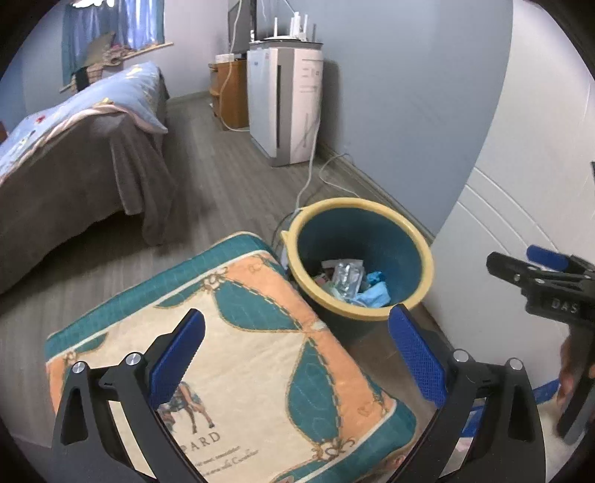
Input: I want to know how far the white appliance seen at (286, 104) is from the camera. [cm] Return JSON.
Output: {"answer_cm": 82.9}
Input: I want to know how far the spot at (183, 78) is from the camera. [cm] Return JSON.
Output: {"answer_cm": 204.5}
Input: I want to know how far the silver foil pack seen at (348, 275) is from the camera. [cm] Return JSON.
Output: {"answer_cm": 50.1}
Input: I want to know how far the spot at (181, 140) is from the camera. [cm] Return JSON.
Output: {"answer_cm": 129.5}
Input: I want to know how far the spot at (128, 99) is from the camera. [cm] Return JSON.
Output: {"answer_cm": 44.8}
